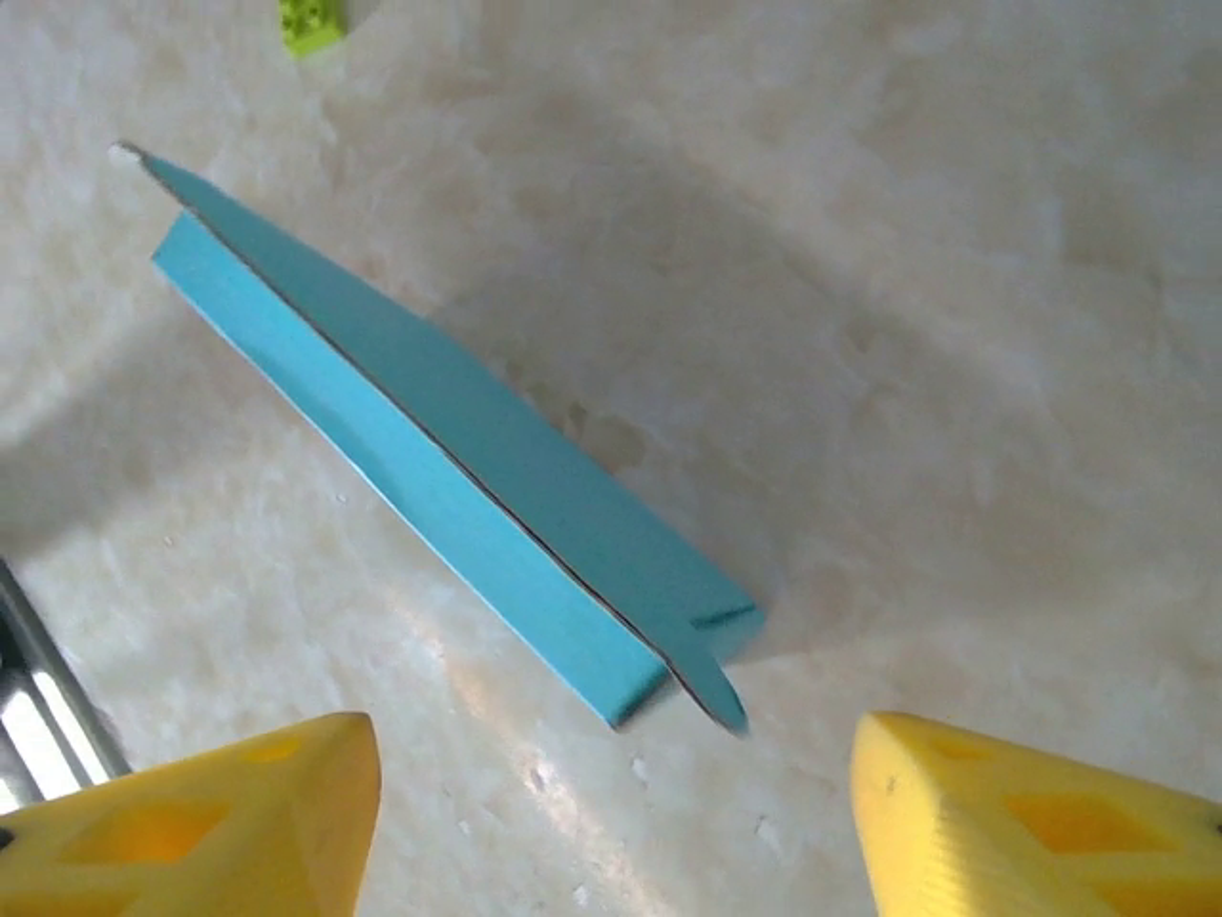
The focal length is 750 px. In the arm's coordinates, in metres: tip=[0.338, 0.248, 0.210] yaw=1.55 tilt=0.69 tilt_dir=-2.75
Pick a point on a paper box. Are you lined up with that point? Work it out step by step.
Paper box: at (440, 449)
Where the gripper would land if lowered straight down: (710, 692)
Error right in the picture ≈ -0.060 m
Error up in the picture ≈ 0.052 m
Picture right, in the arm's axes = (cos(yaw), sin(yaw)) = (cos(1.55), sin(1.55)) = (0.021, 1.000)
Picture up, in the arm's axes = (-sin(yaw), cos(yaw)) = (-1.000, 0.021)
Move = error right × picture right + error up × picture up = -0.060 × (0.021, 1.000) + 0.052 × (-1.000, 0.021) = (-0.053, -0.059) m
New position = tip + move = (0.338, 0.248) + (-0.053, -0.059) = (0.285, 0.189) m
Length of the move = √((-0.053)² + (-0.059)²) = 0.079 m
Lined up (within 0.02 m)? 0.079 ≥ 0.02, so no
